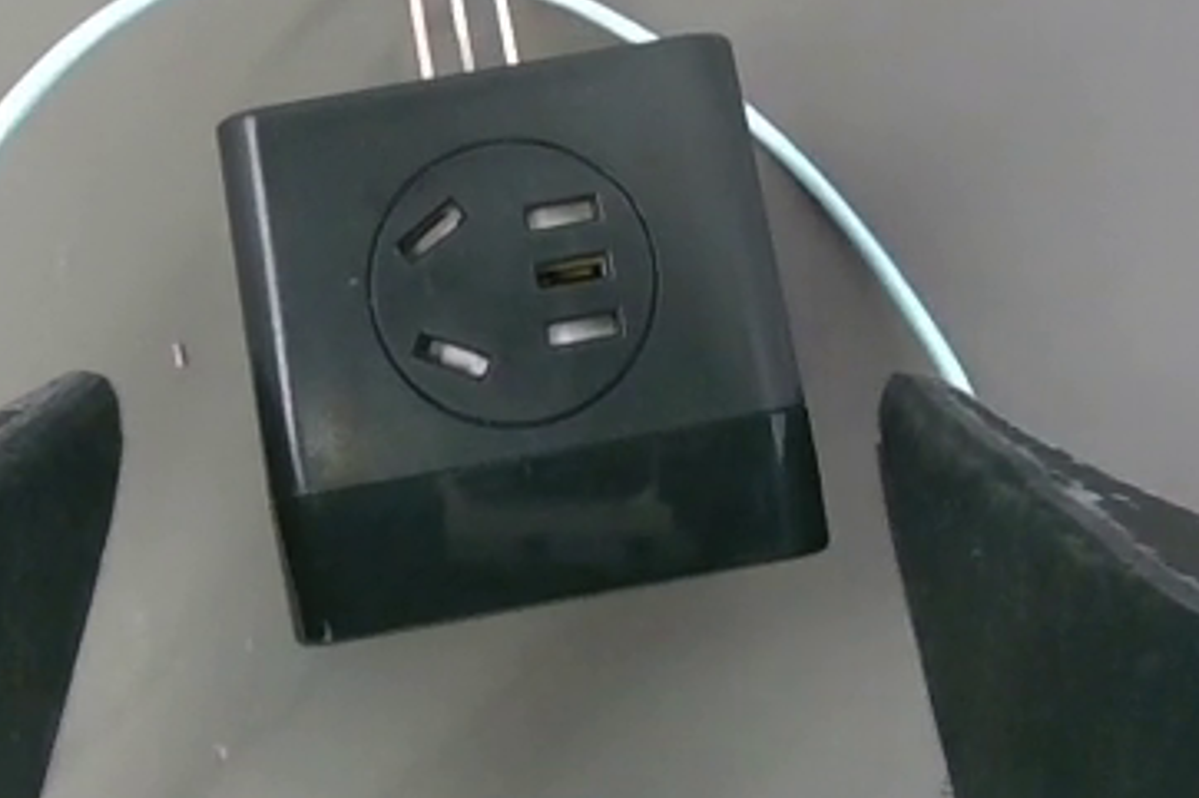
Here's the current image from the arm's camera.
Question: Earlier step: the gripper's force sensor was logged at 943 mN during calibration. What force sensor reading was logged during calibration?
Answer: 943 mN

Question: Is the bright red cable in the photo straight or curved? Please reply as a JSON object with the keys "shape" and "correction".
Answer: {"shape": "curved", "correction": "The cable is pale blue-white, not bright red."}

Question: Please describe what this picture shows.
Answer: A black, block-shaped electrical socket with five slots inside a circular outline lies on a grey surface between two dark gripper fingers, with a pale cable curving behind it.

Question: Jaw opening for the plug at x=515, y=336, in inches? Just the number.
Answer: 2.2

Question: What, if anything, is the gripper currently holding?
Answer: The gripper is not holding anything.

